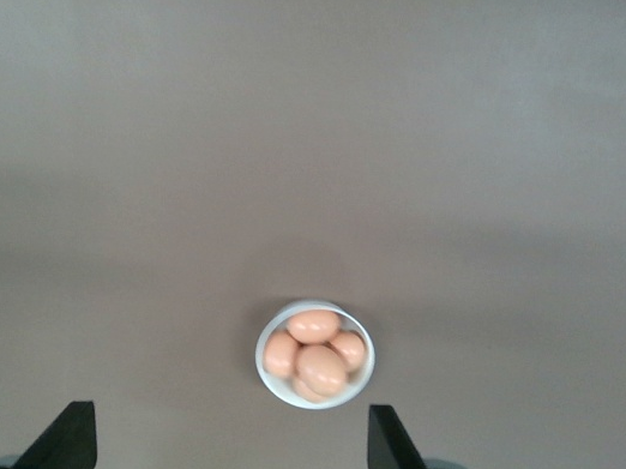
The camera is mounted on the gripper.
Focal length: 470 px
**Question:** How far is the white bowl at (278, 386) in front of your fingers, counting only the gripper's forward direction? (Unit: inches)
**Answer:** 12.5 in

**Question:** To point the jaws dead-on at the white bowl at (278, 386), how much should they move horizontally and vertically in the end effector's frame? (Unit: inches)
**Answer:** right: 1.0 in and down: 5.0 in

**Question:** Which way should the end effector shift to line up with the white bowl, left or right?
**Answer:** right

